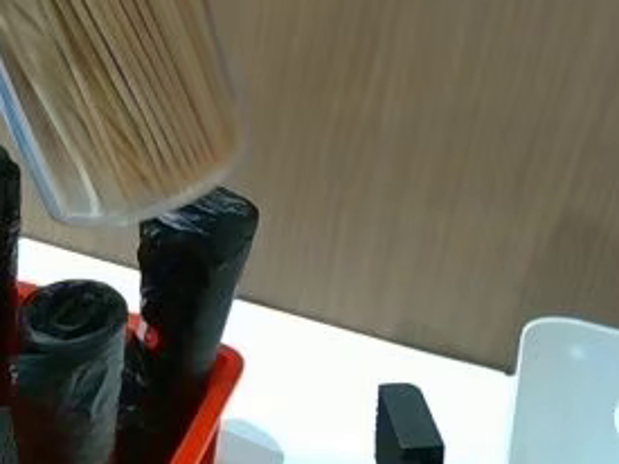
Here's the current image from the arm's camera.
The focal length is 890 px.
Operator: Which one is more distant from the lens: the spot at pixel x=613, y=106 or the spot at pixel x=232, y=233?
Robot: The spot at pixel x=613, y=106
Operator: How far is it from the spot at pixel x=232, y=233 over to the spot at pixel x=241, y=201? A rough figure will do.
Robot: 2 cm
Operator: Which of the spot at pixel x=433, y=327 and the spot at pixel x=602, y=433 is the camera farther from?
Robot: The spot at pixel x=433, y=327
